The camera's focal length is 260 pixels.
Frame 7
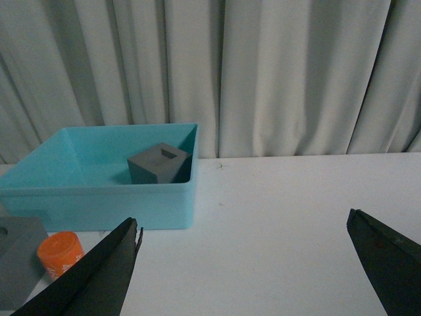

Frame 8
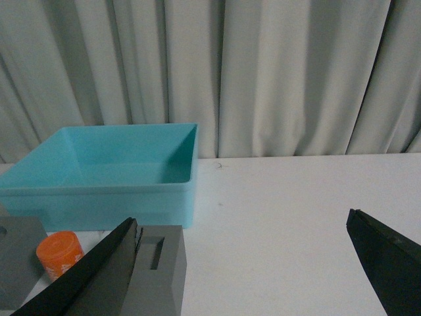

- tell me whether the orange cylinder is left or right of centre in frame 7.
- Left
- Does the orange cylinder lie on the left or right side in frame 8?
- Left
